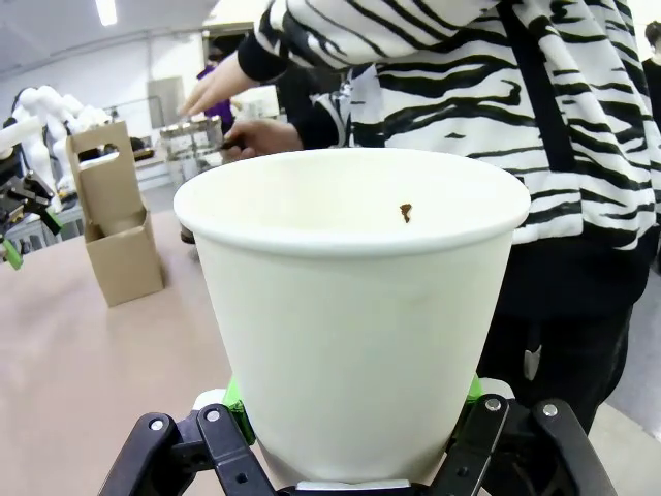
how far away is the point at x=138, y=73 from the camera in this shot Answer: 4.962 meters
Can you tell how far the point at x=112, y=102 is from the camera? Answer: 4.896 meters
Quick one: the point at x=61, y=400 nearer the lens than the point at x=104, y=338? (Y/N) Answer: Y
how far behind the point at x=90, y=403, depth-wise, is the point at x=93, y=303? Answer: 0.173 meters
depth from camera for the point at x=190, y=351 Answer: 0.337 meters
